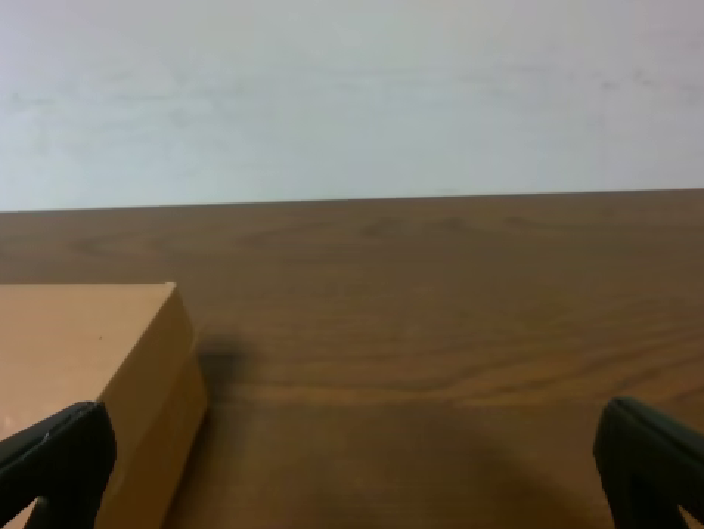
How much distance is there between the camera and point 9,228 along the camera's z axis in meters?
0.59

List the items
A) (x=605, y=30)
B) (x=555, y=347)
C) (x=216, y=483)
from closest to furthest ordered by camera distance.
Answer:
1. (x=216, y=483)
2. (x=555, y=347)
3. (x=605, y=30)

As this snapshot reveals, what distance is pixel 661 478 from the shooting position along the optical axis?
74mm

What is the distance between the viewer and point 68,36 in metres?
0.52

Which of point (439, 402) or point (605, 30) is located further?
point (605, 30)

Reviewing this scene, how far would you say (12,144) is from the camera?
579 millimetres

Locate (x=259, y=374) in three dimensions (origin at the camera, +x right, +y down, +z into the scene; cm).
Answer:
(-6.9, 8.1, 35.2)

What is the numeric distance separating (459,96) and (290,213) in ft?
0.80

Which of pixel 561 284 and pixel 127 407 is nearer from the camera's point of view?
pixel 127 407

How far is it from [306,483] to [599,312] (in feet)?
0.91

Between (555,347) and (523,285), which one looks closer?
(555,347)

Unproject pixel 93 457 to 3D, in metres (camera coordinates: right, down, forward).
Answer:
(-0.046, 0.034, 0.084)

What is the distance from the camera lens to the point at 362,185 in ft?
1.97

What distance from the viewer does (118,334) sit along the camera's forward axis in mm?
236

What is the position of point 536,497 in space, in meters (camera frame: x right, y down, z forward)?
(0.101, 0.127, 0.262)

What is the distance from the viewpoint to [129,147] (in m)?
0.58

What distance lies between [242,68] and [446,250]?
302 mm

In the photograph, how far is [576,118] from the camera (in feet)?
1.84

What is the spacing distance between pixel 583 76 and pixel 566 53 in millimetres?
34

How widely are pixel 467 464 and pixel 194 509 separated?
0.16 m

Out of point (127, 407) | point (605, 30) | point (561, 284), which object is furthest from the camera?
point (605, 30)

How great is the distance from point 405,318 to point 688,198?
1.397ft

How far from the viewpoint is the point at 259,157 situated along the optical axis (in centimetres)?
58.2
